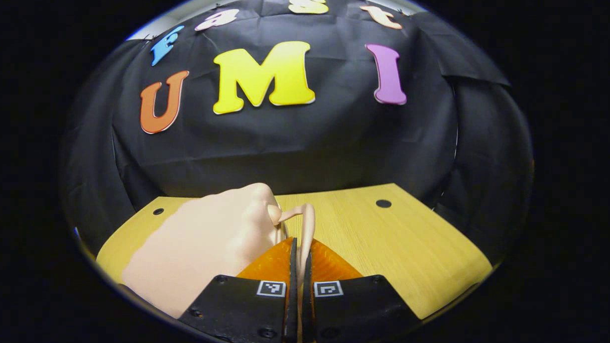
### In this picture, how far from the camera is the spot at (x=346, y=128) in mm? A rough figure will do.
about 498 millimetres

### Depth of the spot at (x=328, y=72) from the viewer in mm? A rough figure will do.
about 422 millimetres

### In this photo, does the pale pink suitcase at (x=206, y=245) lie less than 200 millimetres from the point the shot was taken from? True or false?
true

